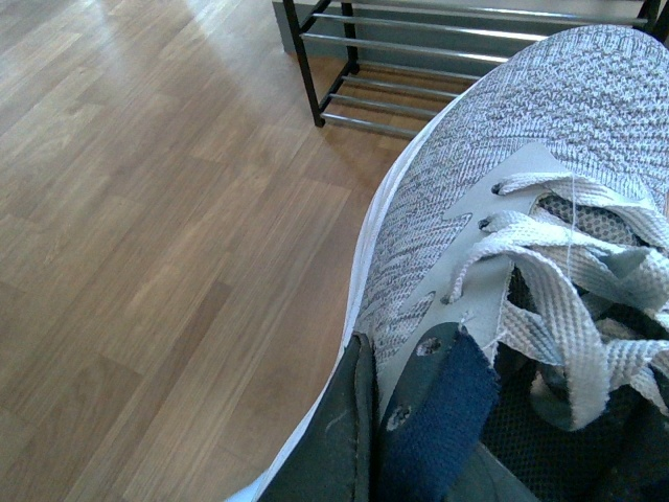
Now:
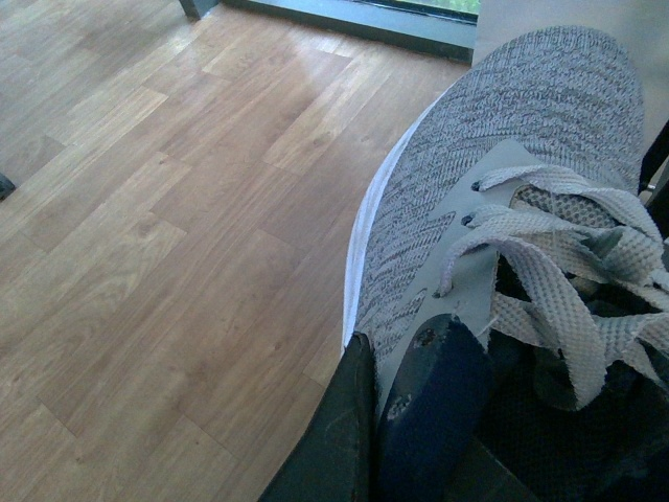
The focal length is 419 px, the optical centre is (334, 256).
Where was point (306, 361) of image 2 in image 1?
[308, 361]
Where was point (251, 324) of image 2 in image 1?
[252, 324]
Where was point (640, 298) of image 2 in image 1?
on the gripper
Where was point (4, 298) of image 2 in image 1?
out of view
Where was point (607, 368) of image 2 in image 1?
on the gripper
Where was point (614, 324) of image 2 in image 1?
on the gripper
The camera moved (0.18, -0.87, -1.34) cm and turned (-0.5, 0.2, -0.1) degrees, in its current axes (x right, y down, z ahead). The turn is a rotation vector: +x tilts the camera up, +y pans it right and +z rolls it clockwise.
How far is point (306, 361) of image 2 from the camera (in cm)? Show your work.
Match in image 1: (308, 361)
Lens distortion: small
Without the rotation = (308, 361) rotated by (0.5, -0.2, 0.1) degrees = (306, 357)
Parallax in y = 357 − 361 = -4 px, too small to triangulate
Estimated depth ≈ 60.9 cm
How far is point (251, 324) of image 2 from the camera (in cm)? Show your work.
Match in image 1: (252, 324)
Lens distortion: small
Without the rotation = (252, 324) rotated by (0.5, -0.2, 0.1) degrees = (250, 320)
Parallax in y = 320 − 324 = -4 px, too small to triangulate
Estimated depth ≈ 66.0 cm
